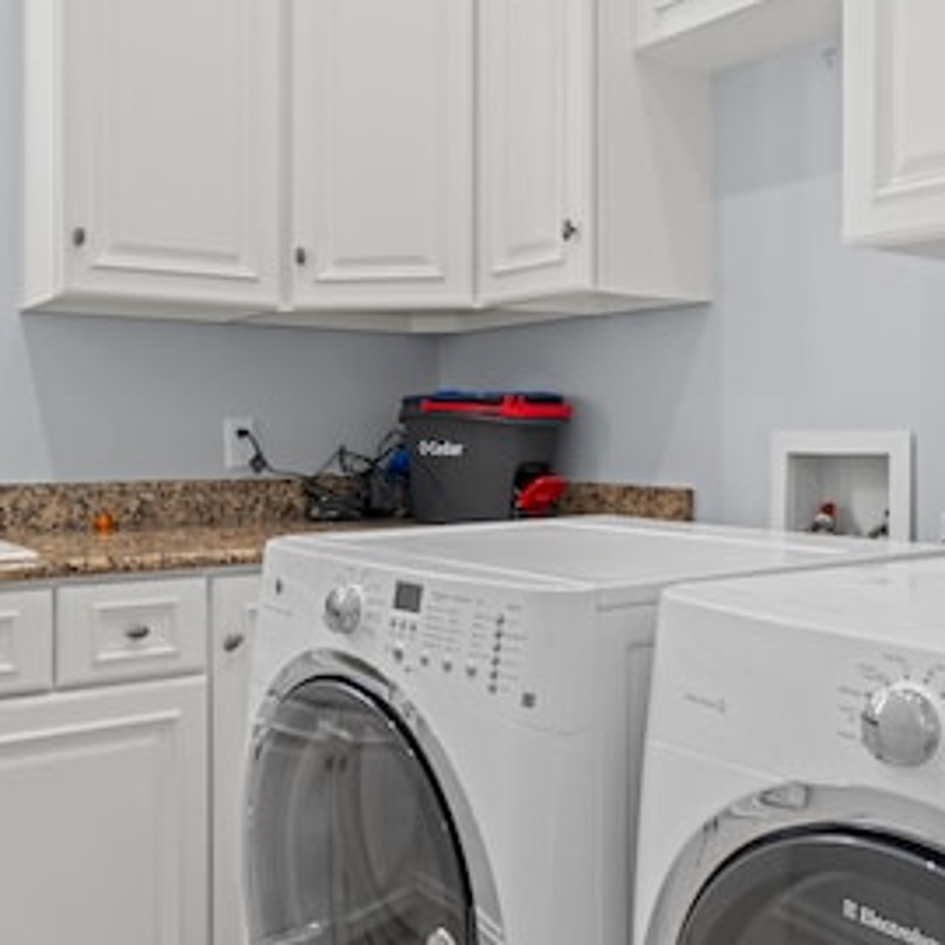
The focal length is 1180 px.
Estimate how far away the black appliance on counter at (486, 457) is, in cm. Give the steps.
Edge pixels: (398, 422), (571, 422)
Physical span ≈ 37.4 cm
Span in the image = 571 − 398 = 173 px
Depth = focal length × physical span / span in the image = 1180 × 37.4 / 173 = 255.1 cm
